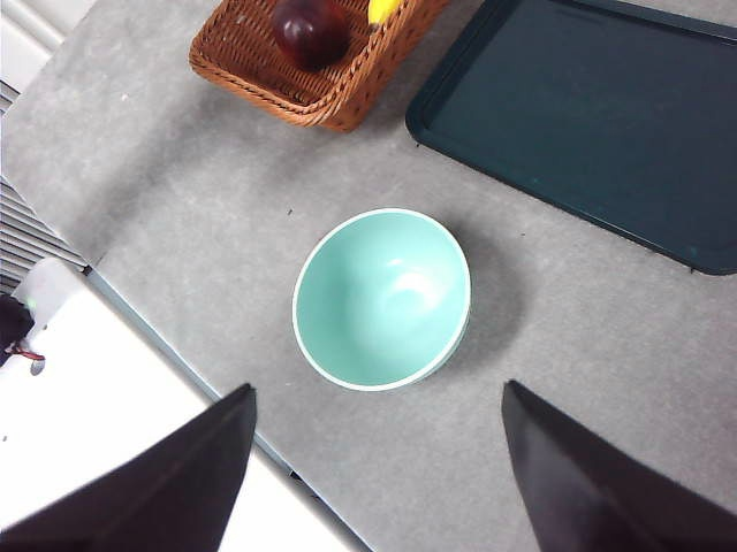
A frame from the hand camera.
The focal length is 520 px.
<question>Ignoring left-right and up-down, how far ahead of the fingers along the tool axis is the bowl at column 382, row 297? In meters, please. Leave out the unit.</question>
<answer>0.243</answer>
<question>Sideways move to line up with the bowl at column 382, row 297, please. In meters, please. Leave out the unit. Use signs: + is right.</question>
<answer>0.003</answer>
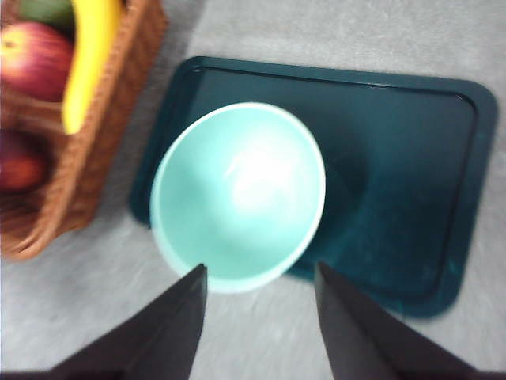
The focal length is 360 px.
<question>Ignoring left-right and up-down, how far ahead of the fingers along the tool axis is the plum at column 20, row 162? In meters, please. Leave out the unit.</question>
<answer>0.207</answer>
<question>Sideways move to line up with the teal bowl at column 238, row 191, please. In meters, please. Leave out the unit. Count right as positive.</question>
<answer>-0.017</answer>
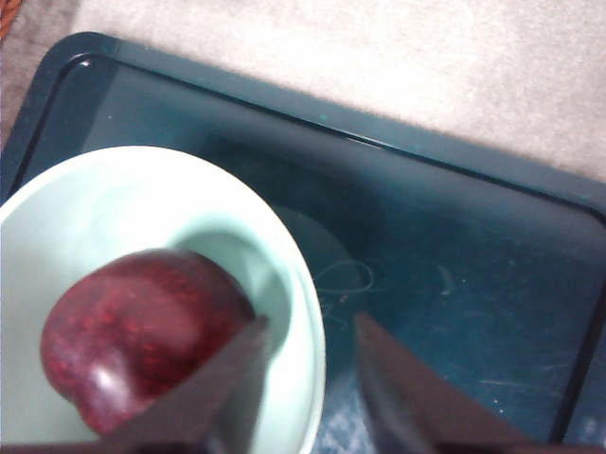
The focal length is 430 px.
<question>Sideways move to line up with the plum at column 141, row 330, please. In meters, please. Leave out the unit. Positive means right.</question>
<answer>-0.046</answer>
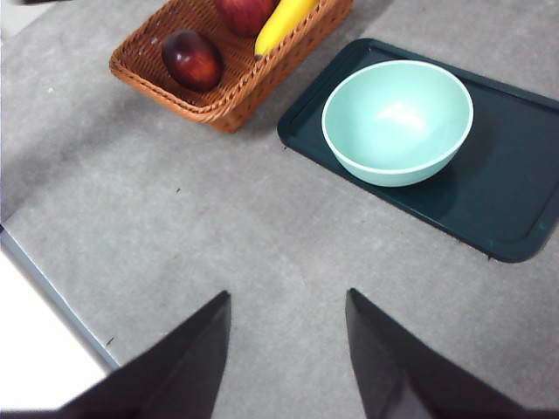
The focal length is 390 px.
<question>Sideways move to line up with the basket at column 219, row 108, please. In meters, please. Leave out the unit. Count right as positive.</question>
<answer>-0.063</answer>
